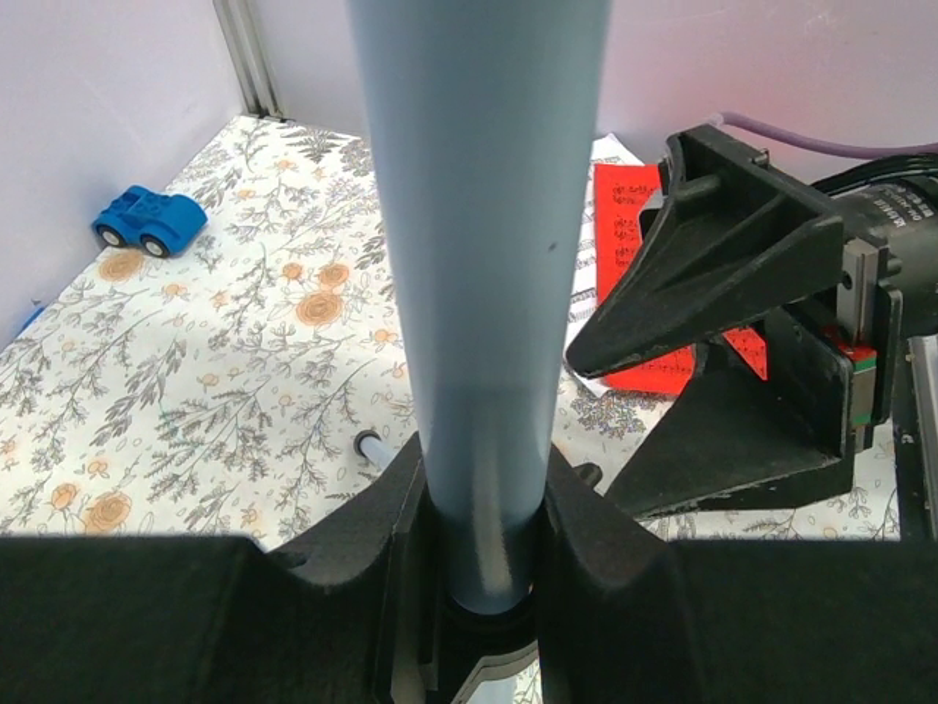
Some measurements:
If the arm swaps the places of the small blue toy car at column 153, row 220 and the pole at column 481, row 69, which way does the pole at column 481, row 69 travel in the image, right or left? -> left
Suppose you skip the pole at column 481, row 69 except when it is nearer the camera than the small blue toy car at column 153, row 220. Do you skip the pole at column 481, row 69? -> no
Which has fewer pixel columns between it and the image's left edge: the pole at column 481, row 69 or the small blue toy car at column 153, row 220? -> the small blue toy car
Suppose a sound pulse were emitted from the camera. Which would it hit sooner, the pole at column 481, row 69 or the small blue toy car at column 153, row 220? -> the pole
